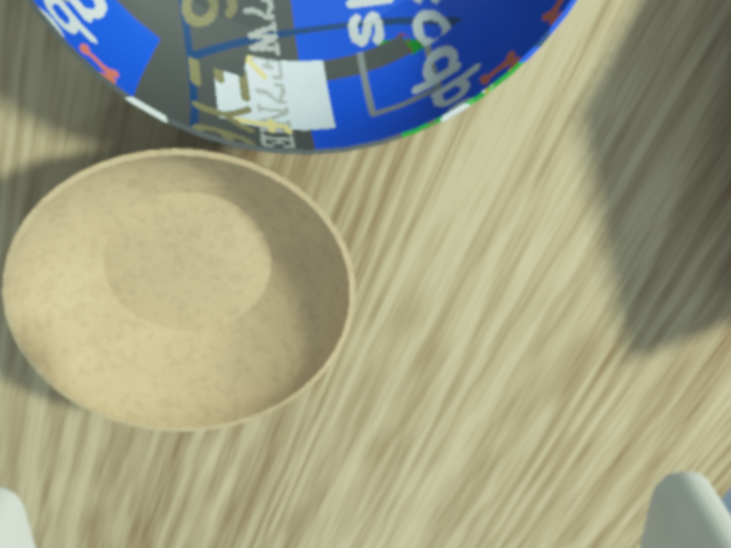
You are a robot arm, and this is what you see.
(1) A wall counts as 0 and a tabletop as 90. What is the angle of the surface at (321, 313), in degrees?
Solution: 43 degrees.
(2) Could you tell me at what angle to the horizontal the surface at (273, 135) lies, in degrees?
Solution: 83 degrees.
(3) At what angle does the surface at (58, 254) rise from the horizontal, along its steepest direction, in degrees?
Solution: 39 degrees.
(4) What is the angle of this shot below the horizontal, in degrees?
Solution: 55 degrees.
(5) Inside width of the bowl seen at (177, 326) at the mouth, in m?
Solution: 0.103m.
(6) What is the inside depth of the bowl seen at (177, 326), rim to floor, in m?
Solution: 0.024m.
